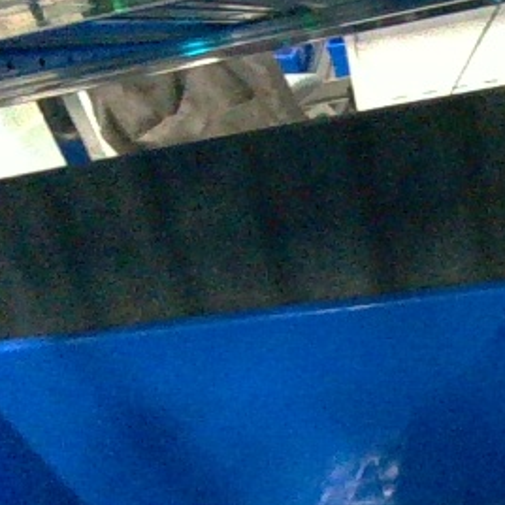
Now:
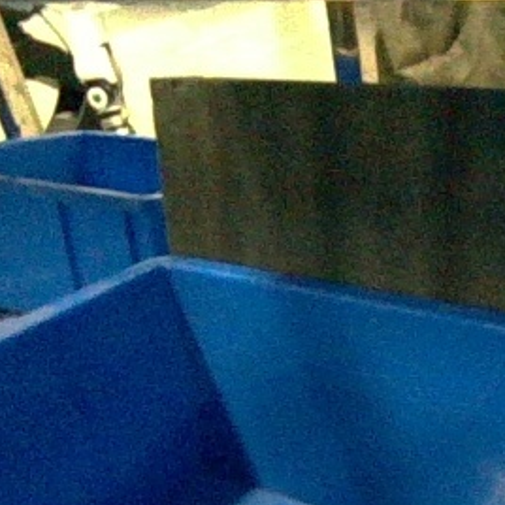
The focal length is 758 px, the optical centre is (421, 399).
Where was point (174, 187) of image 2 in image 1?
out of view
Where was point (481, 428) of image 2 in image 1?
[254, 404]
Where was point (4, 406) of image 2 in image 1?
out of view
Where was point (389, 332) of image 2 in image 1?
[157, 352]
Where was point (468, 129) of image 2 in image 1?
[165, 180]
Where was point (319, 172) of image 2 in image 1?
[61, 243]
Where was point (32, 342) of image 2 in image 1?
out of view
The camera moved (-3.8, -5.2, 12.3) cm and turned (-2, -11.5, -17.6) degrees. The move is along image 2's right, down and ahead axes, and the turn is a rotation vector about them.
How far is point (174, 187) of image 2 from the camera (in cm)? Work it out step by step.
Same point in image 1: out of view, so can't triangulate
Depth: about 48.7 cm
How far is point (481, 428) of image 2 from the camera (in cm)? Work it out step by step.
Same point in image 1: (254, 404)
Lens distortion: small
Without the rotation = (254, 404) rotated by (2, 11.5, 17.6) degrees = (416, 351)
Shift in y = 351 - 428 = -77 px
Pixels from centre = 351 - 399 = -48 px
Depth = (focal length * move down - pixels from centre * move ahead) / shift = (758 * (-5.2) - (-48) * 12.3) / (-77) = (-3941.6 - (-590.4)) / (-77) = -3351.2 / (-77) = 43.5 cm
